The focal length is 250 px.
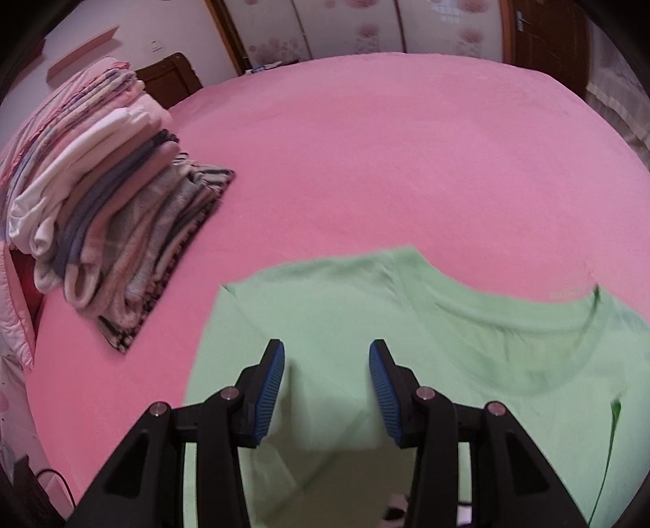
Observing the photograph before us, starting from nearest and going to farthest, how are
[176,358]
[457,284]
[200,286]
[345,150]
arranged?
[457,284]
[176,358]
[200,286]
[345,150]

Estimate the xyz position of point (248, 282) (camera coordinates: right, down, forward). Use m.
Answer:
(-0.064, 0.001, 0.196)

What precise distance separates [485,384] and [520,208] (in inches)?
6.42

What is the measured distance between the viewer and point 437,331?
14.2 centimetres

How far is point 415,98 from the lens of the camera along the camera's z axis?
1.119 ft

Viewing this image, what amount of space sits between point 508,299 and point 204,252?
28.8 centimetres

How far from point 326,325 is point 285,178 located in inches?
7.72

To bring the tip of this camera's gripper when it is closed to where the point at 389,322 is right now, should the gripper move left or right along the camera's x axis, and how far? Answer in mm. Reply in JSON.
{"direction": "right", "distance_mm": 38}

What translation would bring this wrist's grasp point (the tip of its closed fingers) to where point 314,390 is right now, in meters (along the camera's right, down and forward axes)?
(-0.009, 0.031, 0.013)

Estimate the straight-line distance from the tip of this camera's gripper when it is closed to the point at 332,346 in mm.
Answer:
25

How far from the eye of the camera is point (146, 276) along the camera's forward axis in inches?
8.77

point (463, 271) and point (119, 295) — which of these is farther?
point (119, 295)

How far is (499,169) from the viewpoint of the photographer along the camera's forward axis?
0.20 m

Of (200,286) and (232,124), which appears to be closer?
(200,286)

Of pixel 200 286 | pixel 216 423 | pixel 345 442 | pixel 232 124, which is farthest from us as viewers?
pixel 232 124

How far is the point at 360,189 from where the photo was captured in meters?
0.23

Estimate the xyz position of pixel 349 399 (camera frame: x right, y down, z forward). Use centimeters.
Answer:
(1.3, 7.0, 13.4)

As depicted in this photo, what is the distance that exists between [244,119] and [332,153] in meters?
0.37

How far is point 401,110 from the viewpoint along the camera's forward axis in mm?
318

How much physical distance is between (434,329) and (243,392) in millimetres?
117

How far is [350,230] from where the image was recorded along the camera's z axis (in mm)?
206

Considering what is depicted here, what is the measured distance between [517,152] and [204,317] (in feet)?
1.30

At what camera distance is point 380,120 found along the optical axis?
307 mm

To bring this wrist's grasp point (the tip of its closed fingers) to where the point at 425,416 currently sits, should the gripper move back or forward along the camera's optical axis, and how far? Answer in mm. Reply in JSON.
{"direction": "back", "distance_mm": 68}

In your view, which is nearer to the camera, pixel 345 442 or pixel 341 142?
pixel 345 442

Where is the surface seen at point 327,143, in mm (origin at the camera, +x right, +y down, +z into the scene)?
(0, -182, 298)

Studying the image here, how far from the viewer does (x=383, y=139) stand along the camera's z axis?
27.4cm
